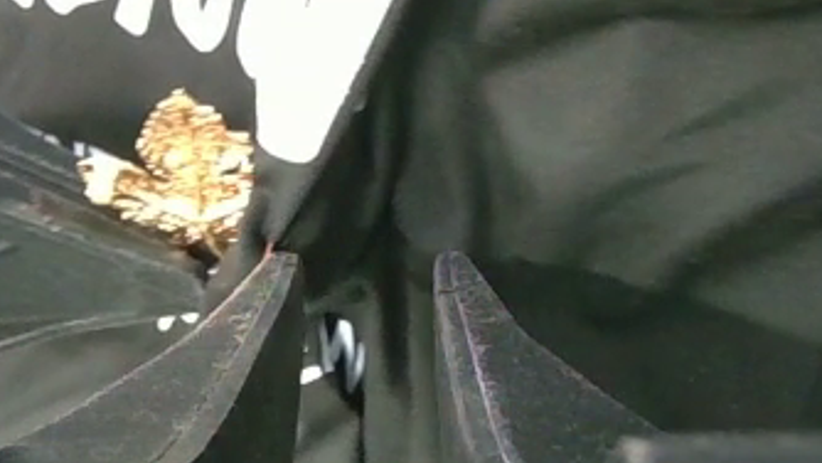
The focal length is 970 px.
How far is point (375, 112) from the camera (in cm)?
16.7
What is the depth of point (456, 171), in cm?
16.5
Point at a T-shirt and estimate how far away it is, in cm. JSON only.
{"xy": [769, 48], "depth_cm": 12.7}
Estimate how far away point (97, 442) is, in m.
0.079
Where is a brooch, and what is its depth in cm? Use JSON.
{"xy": [183, 173], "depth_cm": 17.3}
